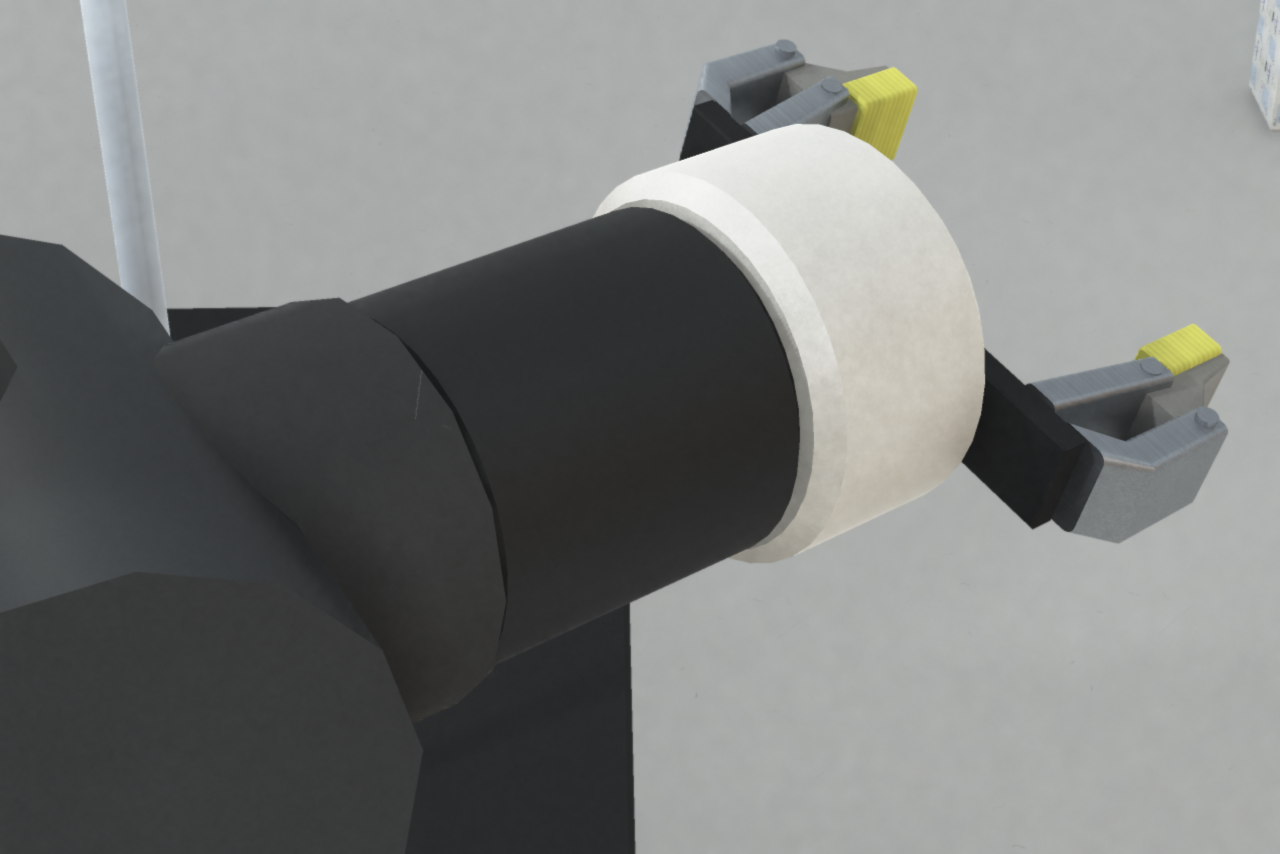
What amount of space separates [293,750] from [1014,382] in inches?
6.87

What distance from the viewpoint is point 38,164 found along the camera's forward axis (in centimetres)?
239.6

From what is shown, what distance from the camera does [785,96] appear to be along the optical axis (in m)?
0.538

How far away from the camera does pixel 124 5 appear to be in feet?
1.876

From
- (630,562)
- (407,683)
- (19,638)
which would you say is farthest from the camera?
(630,562)

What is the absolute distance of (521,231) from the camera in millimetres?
2283

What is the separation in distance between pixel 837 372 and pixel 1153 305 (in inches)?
69.92

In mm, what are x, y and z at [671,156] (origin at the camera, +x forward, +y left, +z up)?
(2400, -30, 259)

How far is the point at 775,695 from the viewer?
5.726 ft

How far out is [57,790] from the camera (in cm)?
34.4

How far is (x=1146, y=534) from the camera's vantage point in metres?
1.897

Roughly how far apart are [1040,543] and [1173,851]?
0.333 metres

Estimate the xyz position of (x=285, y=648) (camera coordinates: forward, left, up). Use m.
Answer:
(0.350, 0.049, -0.031)

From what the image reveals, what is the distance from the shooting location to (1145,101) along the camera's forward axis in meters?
2.488

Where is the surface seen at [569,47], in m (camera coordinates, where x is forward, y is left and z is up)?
(2.599, 0.073, 0.393)

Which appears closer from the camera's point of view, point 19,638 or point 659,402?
point 19,638

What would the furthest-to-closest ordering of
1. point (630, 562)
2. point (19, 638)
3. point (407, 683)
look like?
point (630, 562) → point (407, 683) → point (19, 638)

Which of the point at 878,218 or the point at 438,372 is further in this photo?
the point at 878,218

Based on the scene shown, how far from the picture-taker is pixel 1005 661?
177.4 cm

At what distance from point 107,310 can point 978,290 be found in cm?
183.0

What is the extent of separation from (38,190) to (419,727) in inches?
66.71

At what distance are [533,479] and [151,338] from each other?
0.068m
